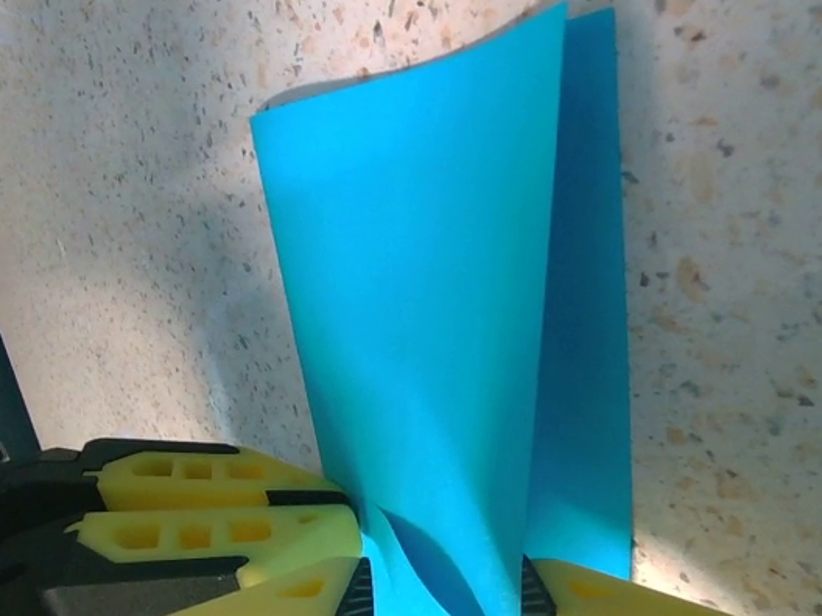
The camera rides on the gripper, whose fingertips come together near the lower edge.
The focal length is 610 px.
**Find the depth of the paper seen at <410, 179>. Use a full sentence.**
The paper seen at <410, 179> sits 11.0 centimetres from the camera.

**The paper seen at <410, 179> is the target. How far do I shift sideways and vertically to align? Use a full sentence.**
Lining up the fingers on the paper seen at <410, 179> means moving them 0.6 centimetres to the left and 5.3 centimetres up.

